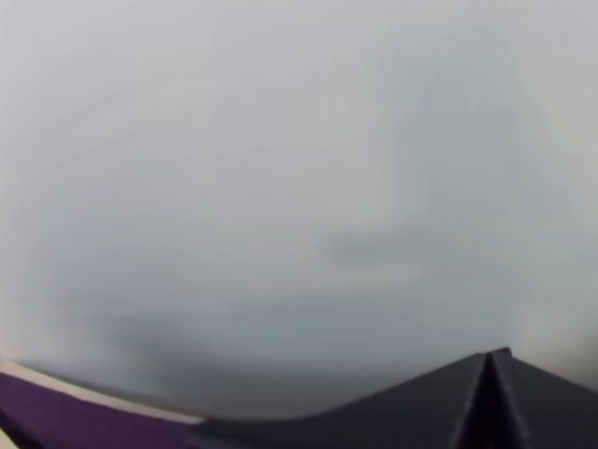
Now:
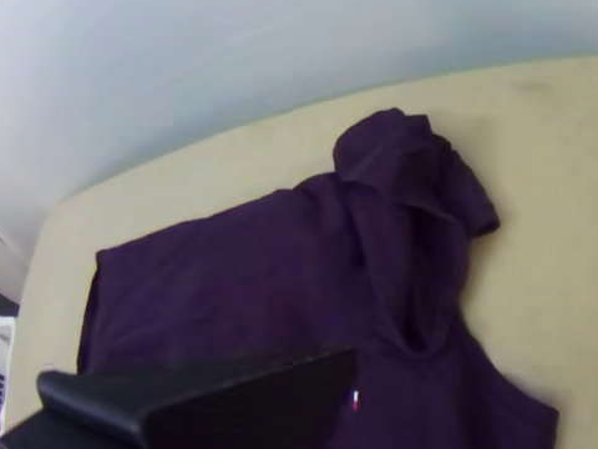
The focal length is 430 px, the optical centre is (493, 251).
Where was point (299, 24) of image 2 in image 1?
[305, 329]
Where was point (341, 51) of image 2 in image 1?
[366, 372]
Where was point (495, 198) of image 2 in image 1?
out of view
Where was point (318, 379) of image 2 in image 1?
on the gripper
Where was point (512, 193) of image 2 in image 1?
out of view
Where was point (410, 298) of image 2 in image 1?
out of view
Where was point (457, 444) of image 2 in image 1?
out of view
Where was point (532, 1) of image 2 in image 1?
out of view
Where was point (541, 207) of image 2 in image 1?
out of view
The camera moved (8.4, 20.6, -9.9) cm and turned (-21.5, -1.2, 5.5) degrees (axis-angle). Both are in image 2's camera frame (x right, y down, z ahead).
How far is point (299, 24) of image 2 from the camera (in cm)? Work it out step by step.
Same point in image 1: (305, 329)
Lens distortion: too large to triangulate
Estimated depth ~ 38.0 cm
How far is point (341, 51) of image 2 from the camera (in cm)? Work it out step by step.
Same point in image 1: (366, 372)
Lens distortion: too large to triangulate
Estimated depth ~ 42.4 cm
